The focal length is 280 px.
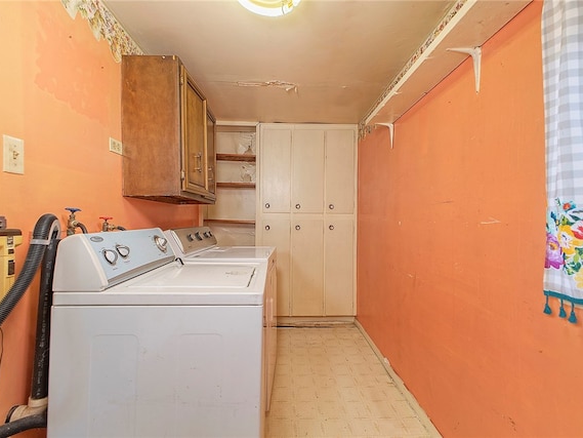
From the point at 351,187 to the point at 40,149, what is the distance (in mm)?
2676

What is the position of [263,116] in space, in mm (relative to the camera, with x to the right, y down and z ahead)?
(-287, -1061, 2938)

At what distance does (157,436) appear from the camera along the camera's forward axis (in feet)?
2.99

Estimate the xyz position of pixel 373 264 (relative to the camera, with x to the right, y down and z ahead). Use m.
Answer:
(0.75, 0.41, 2.61)

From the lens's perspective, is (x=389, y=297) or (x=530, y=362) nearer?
(x=530, y=362)

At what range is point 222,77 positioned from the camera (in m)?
2.07

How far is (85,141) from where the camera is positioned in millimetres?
1247

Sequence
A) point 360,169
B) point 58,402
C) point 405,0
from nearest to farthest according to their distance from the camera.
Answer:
point 58,402, point 405,0, point 360,169

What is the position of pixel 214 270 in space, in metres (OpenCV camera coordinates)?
(-0.36, 0.24, 1.34)

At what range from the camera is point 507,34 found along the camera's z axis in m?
1.05

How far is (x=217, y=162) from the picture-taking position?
11.2ft

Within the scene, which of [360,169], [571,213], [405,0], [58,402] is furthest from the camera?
[360,169]

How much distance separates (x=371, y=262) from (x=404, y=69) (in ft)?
5.25

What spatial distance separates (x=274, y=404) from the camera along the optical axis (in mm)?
1796

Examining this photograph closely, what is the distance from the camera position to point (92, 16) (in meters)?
1.29

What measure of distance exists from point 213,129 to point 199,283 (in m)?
1.82

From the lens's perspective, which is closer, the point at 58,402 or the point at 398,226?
the point at 58,402

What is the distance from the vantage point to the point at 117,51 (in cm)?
150

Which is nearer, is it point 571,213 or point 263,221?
point 571,213

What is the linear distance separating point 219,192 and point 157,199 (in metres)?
1.52

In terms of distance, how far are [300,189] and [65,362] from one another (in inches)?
99.1

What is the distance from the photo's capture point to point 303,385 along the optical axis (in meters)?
2.01

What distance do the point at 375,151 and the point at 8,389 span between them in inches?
103
